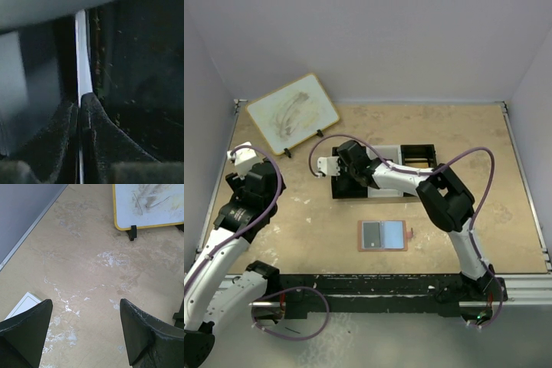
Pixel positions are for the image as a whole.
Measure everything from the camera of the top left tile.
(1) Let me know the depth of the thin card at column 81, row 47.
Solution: 18.1cm
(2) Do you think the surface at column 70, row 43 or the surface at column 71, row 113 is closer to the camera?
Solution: the surface at column 71, row 113
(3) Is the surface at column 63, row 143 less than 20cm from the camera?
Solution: yes
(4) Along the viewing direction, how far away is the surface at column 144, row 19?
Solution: 15.4cm
